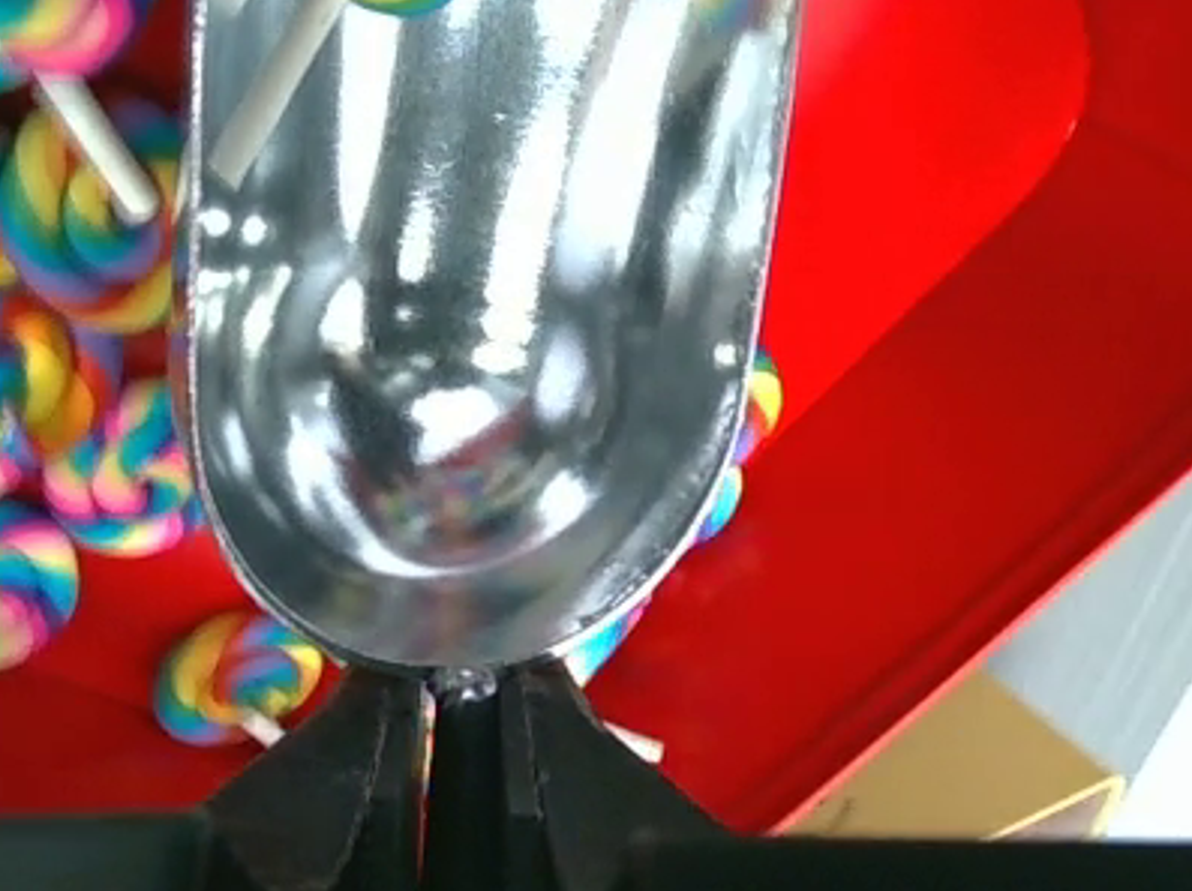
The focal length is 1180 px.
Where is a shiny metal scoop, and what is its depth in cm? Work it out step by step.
Location: (472, 295)
Edges: (202, 213), (762, 280)
Span in the image = sqrt((762 - 202)^2 + (280 - 213)^2) = 564 px
Physical span ≈ 5.6 cm
Distance = focal length * physical span / span in the image = 1180 * 5.6 / 564 = 11.7 cm
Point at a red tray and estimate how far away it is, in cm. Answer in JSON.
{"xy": [1121, 40], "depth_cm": 20.0}
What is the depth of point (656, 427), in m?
0.123
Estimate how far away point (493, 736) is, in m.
0.111
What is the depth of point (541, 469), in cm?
12.3
